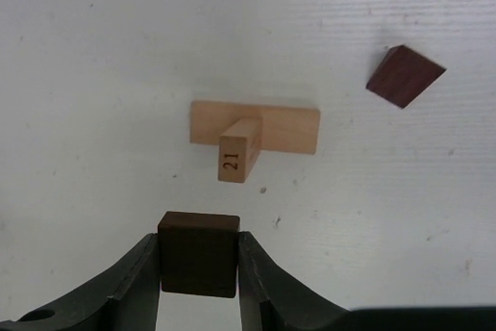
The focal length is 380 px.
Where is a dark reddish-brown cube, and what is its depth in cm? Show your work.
Position in the image: (199, 253)
Edge pixels: (194, 295), (199, 213)
Size in pixels = √((199 - 194)² + (295 - 213)²) = 82 px
Physical size ≈ 3.2 cm
Distance from the camera = focal length · physical size / size in pixels = 380 · 3.2 / 82 = 14.8 cm
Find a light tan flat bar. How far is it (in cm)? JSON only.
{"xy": [284, 129], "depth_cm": 25.9}
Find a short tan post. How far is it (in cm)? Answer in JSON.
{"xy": [240, 150], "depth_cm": 19.3}
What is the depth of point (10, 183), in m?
0.34
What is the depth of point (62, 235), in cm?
34.6
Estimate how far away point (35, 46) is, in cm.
29.6
